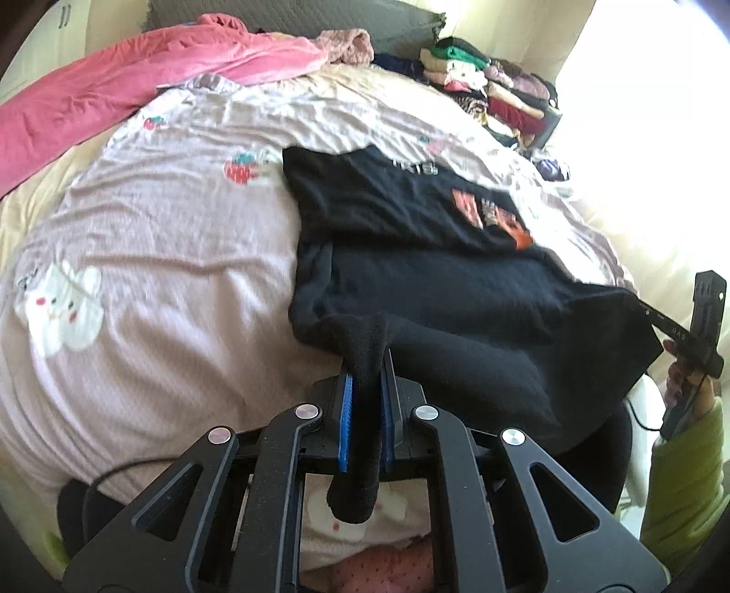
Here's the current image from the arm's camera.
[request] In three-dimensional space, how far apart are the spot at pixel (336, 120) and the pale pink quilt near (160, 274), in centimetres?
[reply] 42.8 centimetres
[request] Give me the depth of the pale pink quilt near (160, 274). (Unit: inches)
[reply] 7.7 inches
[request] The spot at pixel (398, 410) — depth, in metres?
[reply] 0.080 metres
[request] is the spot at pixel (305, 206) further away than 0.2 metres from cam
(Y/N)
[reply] Y
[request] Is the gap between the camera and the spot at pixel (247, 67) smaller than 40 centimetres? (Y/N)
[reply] N
